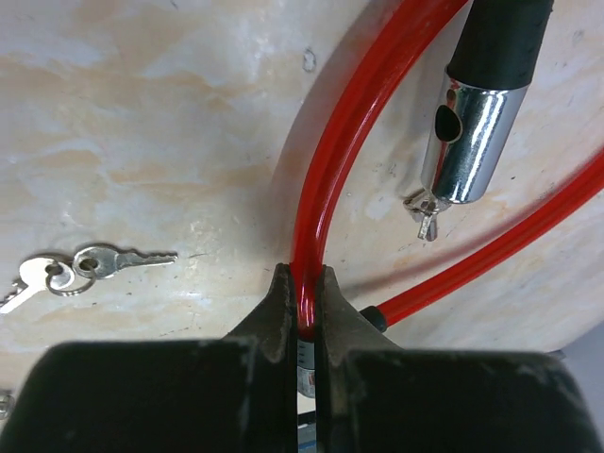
What's the straight distance from the point at (x=341, y=341) over to the point at (x=567, y=218)? In cm, please.
Answer: 23.1 cm
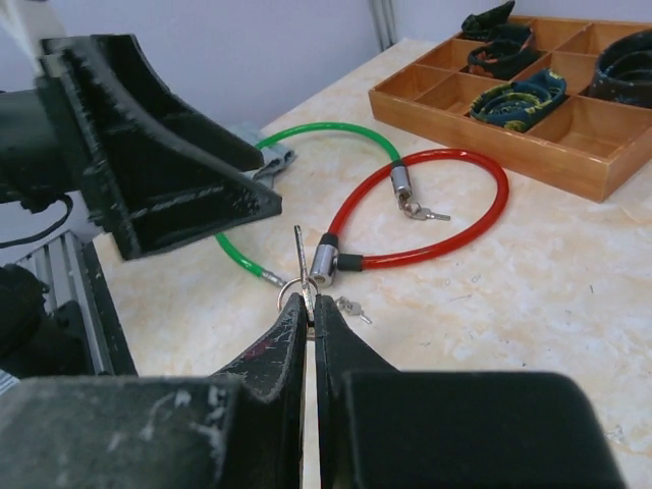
What's the straight distance from the point at (x=376, y=251) over to the point at (x=542, y=231)? In cm, please.
Answer: 16.3 cm
